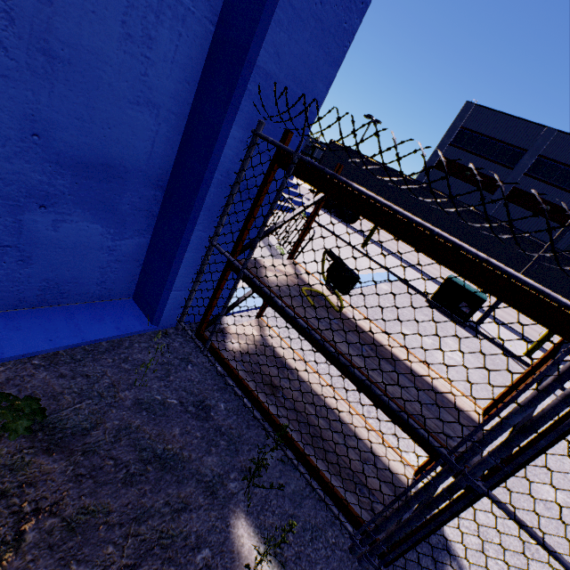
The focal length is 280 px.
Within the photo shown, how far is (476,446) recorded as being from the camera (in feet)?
5.16

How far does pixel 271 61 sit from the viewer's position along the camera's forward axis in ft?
6.89

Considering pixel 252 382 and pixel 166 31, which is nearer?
pixel 166 31

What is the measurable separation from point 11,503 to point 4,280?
1.55 metres

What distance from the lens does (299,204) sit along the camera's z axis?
13156 mm

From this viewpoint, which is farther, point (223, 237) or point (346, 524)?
point (223, 237)

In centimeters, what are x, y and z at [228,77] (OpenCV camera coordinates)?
(-42, -154, 212)

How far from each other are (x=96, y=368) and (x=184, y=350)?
31.2 inches

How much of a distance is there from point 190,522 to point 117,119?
2778 mm

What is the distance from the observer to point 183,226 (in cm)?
255

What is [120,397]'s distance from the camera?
2230 mm

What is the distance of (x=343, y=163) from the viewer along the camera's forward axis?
17266mm

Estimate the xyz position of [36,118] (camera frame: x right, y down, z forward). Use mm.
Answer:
(-1553, -1045, 1784)

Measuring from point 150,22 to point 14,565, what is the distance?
313 cm

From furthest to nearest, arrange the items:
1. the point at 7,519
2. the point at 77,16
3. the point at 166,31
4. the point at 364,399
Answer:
the point at 364,399 → the point at 166,31 → the point at 77,16 → the point at 7,519

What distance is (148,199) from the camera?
261 centimetres

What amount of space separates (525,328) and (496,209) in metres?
17.9

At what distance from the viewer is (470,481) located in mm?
1590

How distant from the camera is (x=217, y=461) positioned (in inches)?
85.2

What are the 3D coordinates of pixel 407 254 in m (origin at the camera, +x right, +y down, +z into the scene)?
(9.21, -2.31, 21.44)

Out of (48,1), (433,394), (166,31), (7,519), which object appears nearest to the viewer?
(7,519)

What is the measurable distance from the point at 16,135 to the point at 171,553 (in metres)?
2.66
